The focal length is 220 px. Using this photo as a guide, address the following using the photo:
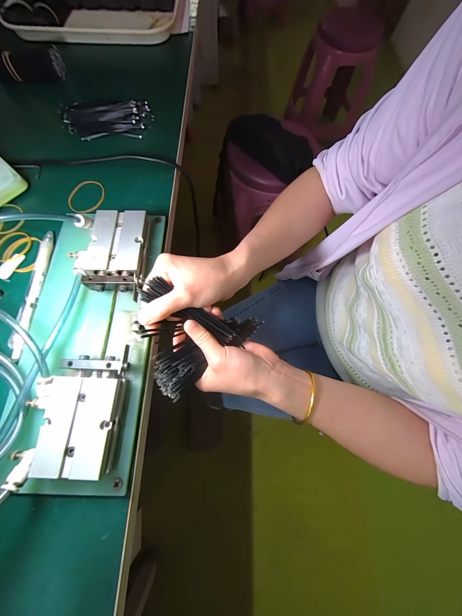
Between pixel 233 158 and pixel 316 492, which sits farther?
pixel 316 492

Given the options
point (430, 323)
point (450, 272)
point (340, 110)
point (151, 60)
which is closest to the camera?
point (450, 272)

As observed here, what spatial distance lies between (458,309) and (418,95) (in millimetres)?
171

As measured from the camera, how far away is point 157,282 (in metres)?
0.22

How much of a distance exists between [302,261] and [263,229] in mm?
171

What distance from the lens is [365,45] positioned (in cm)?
94.2

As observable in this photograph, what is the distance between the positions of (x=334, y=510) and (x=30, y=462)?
1.05 metres

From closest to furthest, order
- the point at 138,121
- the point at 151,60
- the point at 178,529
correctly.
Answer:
the point at 138,121
the point at 151,60
the point at 178,529

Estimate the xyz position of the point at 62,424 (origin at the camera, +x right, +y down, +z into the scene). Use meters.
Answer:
(-0.139, 0.095, 0.184)

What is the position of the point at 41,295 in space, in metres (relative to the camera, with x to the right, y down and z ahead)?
(-0.204, -0.014, 0.242)

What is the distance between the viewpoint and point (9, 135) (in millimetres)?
321

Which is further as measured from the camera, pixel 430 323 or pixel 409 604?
pixel 409 604

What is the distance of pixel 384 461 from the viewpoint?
0.744ft

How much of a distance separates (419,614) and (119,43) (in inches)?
70.12

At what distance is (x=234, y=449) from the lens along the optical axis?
2.980ft

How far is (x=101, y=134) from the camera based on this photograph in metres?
0.32

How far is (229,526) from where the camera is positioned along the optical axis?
746 mm

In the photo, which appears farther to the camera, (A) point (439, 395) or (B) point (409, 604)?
(B) point (409, 604)

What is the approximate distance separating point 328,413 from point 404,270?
152 millimetres

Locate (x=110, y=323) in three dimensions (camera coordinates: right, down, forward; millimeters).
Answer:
(-124, 16, 232)

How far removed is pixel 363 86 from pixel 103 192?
1425 mm

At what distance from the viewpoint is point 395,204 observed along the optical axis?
19.9cm

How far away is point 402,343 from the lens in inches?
8.35
